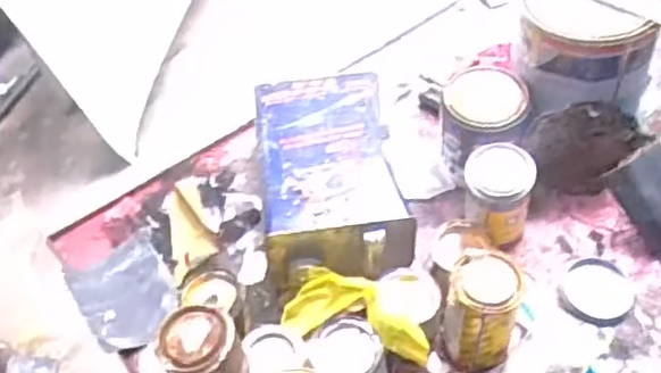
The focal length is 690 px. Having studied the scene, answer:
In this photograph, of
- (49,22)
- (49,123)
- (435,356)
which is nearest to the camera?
(435,356)

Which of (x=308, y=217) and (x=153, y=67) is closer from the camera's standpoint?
(x=308, y=217)

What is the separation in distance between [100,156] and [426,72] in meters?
1.128

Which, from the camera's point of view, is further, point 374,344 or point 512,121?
point 512,121

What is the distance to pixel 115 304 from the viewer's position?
81.9 centimetres

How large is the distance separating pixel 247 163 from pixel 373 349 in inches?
14.16

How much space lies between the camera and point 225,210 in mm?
880

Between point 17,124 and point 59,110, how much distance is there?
14.8 cm

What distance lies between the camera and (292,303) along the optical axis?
0.766m

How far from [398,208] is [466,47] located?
417mm

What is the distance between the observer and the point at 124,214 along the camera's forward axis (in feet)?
2.970

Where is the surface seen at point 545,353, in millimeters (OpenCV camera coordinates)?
(228, 176, 730)

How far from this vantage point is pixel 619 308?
0.782 m

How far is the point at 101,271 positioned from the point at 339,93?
365 millimetres

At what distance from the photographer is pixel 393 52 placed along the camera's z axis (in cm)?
111.3

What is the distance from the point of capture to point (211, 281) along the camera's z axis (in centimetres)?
74.9

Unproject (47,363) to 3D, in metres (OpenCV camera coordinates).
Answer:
(-0.650, 0.405, 1.578)

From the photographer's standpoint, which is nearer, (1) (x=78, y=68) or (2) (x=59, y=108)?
(1) (x=78, y=68)

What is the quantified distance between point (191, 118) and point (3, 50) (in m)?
0.657

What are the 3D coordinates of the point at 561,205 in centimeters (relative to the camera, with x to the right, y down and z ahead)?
(30.1, 2.4, 89.6)

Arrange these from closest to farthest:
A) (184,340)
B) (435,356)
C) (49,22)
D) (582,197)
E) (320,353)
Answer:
(184,340), (320,353), (435,356), (582,197), (49,22)

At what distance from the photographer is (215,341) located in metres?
0.618

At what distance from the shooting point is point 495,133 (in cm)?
81.8
